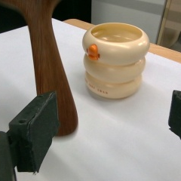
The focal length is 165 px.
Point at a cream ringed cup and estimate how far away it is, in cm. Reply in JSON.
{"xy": [115, 61], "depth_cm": 22.5}
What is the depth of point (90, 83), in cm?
27.4
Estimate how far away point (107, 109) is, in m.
0.261
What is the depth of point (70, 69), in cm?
34.8
